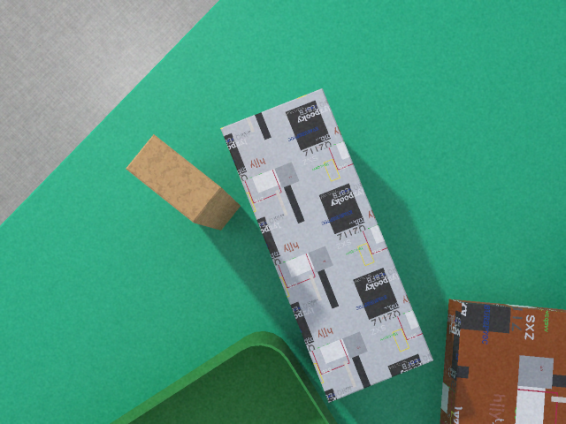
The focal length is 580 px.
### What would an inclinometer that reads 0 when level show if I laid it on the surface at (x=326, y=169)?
0 deg

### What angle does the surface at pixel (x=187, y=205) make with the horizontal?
0 deg

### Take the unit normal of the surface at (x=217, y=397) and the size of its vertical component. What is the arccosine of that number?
0 deg

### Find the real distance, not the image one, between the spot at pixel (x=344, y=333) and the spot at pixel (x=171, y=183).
0.141 m

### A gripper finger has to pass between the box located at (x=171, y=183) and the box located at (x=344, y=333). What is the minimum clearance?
0.009 m

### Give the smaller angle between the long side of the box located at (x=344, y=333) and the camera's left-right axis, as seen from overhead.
68 deg

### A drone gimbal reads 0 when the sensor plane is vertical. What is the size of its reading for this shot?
86 deg

